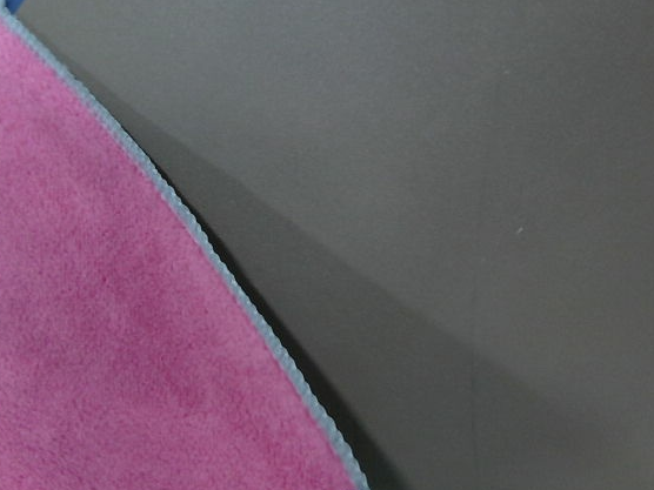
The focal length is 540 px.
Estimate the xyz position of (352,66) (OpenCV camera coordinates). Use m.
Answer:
(0.009, -0.062, 0.186)

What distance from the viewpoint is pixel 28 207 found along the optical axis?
0.21 m

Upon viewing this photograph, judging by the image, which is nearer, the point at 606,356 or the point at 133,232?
the point at 606,356

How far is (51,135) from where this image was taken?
207mm

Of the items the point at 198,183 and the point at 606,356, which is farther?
the point at 198,183

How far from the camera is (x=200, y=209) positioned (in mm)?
203

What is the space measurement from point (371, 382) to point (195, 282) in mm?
72

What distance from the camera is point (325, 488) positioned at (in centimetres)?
17.5

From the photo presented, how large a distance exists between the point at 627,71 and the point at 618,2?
0.02 metres

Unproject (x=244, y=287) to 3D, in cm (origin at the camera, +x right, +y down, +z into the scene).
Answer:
(-3.1, 1.6, 20.2)

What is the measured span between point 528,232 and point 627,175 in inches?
1.35

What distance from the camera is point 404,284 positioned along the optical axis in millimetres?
189

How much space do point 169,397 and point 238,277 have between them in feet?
0.16

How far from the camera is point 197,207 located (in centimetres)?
20.3

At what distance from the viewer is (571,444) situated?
0.598ft

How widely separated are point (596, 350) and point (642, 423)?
0.03 meters

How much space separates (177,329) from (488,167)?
12.1cm

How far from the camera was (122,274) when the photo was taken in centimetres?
19.7

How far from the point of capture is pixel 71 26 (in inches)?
8.17

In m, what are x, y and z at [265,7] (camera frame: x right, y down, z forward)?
(-0.022, -0.085, 0.191)

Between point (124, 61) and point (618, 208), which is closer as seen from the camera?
point (618, 208)
